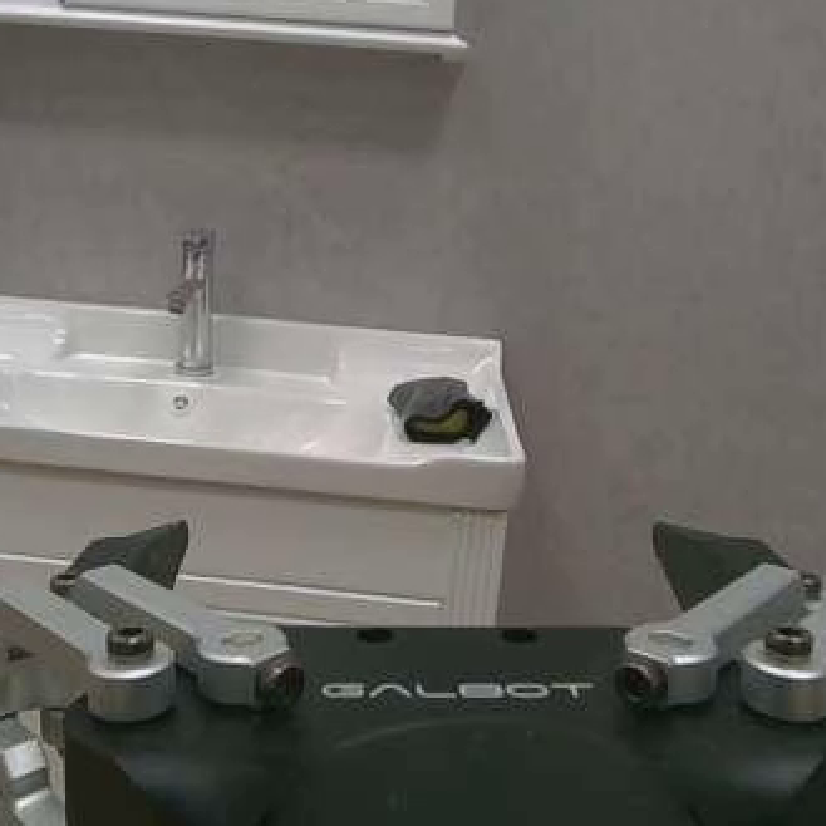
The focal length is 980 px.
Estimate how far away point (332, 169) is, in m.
1.29
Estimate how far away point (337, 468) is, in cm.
86.7
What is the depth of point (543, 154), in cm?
126.9
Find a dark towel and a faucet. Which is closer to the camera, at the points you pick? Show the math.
Dark towel: at (440, 410), depth: about 104.0 cm
Faucet: at (194, 295), depth: about 124.0 cm
Compare the depths: 104.0 < 124.0
Closer to the camera: dark towel
